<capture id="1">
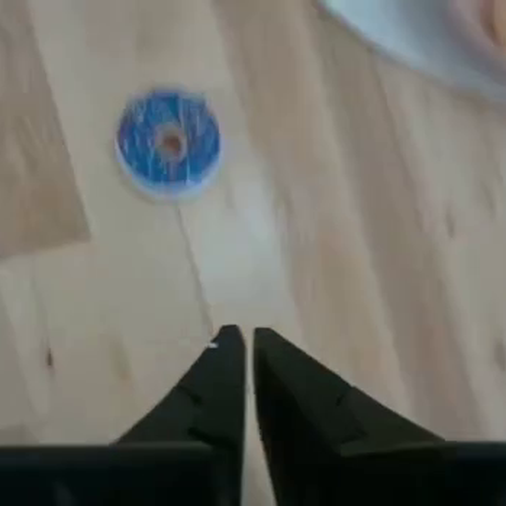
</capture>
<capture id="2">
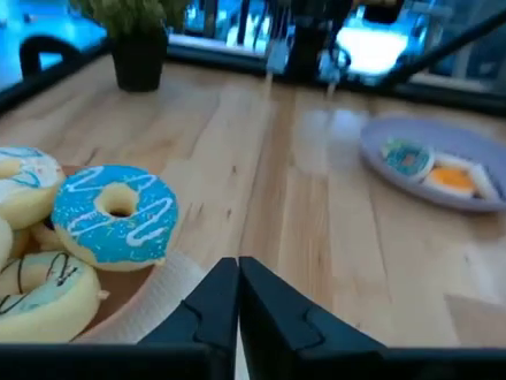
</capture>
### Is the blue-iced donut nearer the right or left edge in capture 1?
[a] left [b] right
a

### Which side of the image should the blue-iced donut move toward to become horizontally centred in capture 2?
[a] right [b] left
a

